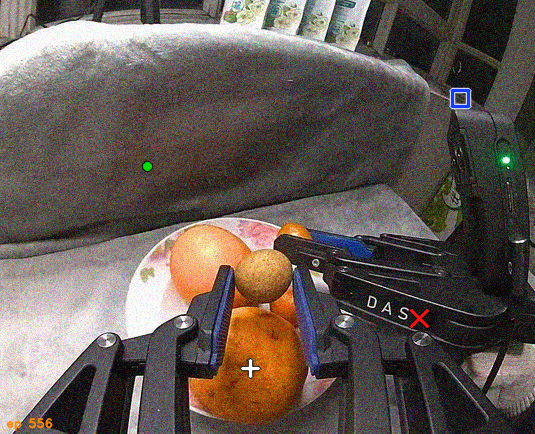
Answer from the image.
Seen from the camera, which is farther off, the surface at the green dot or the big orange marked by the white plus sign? the surface at the green dot
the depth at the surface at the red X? 8.2 centimetres
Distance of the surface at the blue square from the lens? 130.6 centimetres
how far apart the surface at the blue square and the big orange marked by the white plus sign 203.8 centimetres
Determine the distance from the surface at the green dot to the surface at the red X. 21.4 centimetres
